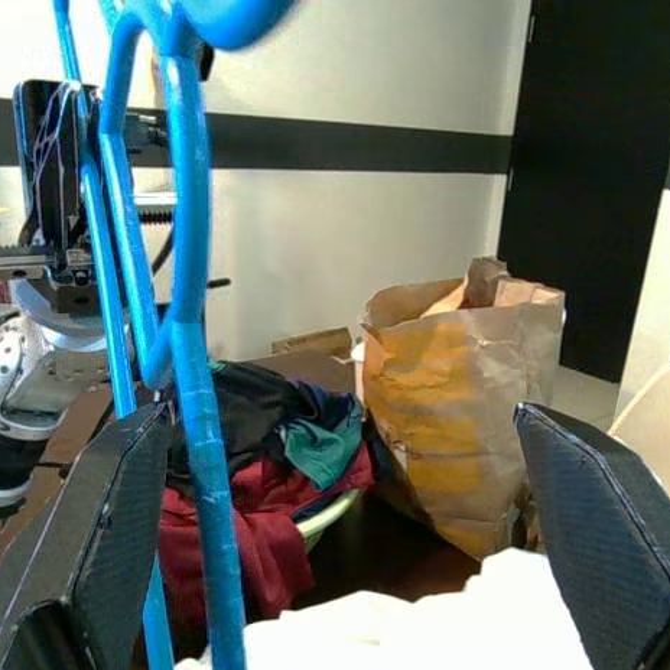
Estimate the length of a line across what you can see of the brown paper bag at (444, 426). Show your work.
Physical size ~ 27.6 cm
Edge pixels: (428, 516), (473, 272)
Apparent size = sqrt((473 - 428)**2 + (516 - 272)**2) = 248 px
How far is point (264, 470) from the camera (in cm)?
53.2
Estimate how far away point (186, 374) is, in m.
0.103
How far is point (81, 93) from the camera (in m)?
0.193
